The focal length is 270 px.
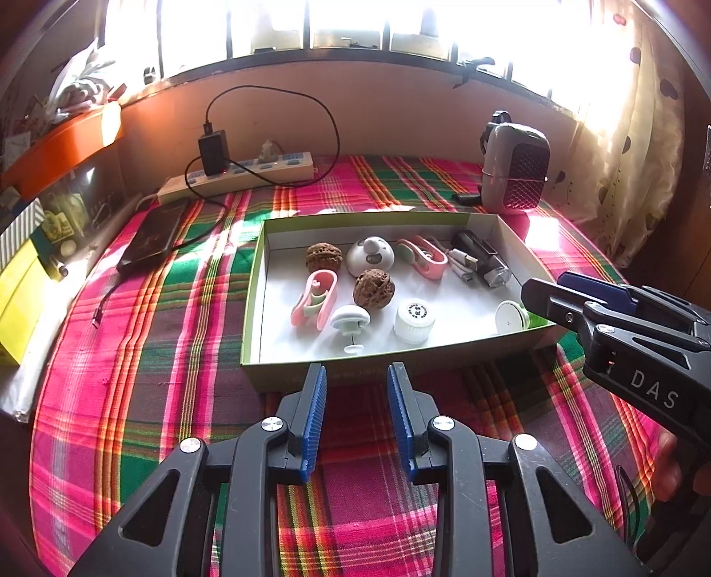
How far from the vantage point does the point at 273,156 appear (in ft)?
1.240

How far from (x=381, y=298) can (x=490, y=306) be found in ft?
0.328

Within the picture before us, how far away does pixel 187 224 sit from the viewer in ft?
0.972

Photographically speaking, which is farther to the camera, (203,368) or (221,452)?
(203,368)

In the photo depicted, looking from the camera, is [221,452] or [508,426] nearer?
[221,452]

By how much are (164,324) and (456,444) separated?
227 millimetres

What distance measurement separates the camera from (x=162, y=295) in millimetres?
210

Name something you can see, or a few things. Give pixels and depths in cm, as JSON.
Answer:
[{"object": "white cap", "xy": [414, 321], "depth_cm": 17.6}, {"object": "round white toy", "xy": [370, 256], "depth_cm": 21.9}, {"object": "green box", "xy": [256, 284], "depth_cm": 18.5}, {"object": "white mushroom-shaped knob", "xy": [350, 321], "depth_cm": 17.3}, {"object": "dark phone", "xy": [153, 238], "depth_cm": 25.4}, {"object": "pink clip", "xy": [313, 300], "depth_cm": 19.5}]

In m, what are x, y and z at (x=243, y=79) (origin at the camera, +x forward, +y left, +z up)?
(0.327, 0.194, 0.385)

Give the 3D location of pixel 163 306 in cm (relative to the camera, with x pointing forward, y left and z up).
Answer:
(20.2, 17.3, -0.4)

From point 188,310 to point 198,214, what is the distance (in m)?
0.186

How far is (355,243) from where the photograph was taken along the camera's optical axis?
0.259m

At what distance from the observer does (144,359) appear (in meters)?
0.164

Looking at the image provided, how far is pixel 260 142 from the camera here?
0.420 metres

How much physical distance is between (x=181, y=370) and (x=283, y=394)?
8.1 cm

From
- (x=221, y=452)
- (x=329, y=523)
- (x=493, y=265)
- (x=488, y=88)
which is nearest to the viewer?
(x=221, y=452)

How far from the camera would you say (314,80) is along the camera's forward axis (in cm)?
35.6

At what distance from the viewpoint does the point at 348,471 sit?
12.9 cm
